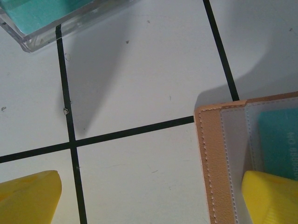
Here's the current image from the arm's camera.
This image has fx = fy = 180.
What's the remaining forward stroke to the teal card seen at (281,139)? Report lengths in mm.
About 13 mm.
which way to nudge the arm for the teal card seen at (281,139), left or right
Right.
